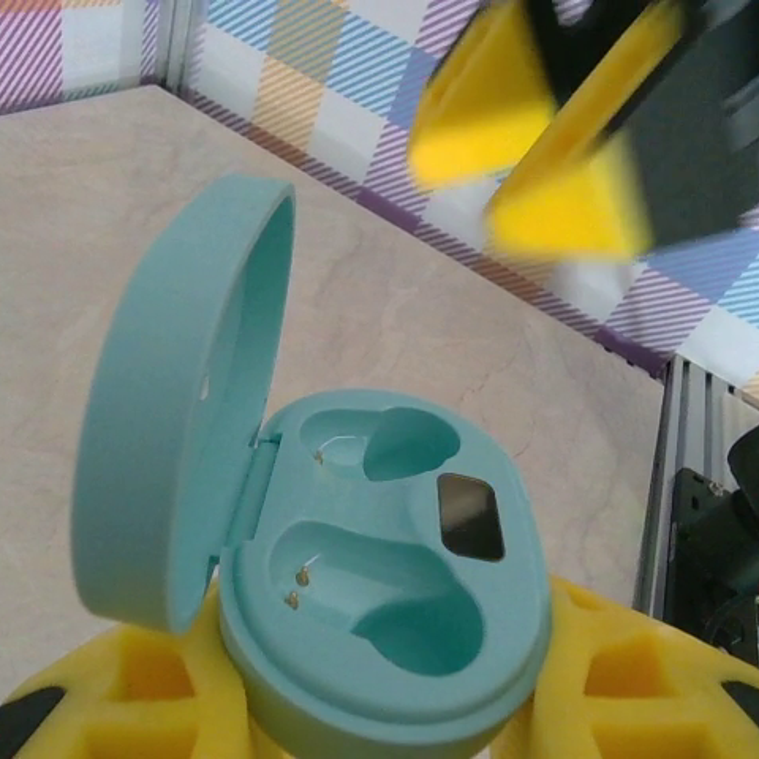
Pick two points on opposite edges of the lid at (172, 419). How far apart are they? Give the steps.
Real span ≈ 5.0 cm
Edges: (122, 620), (233, 176)
Span in the image = sqrt((233 - 122)^2 + (620 - 176)^2) = 458 px
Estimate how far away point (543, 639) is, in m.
0.07
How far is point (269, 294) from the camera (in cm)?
9.0
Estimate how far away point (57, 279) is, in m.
0.47
